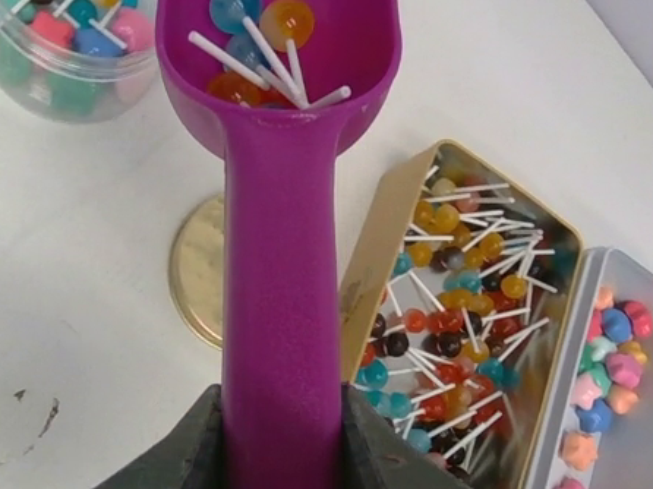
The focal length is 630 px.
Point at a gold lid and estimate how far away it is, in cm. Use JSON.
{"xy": [195, 264], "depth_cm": 30.6}
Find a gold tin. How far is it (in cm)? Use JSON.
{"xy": [501, 458], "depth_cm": 35.3}
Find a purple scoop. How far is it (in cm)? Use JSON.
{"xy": [277, 147], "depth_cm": 12.7}
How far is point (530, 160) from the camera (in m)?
0.428
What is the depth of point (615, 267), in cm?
37.8
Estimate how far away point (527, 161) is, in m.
0.426
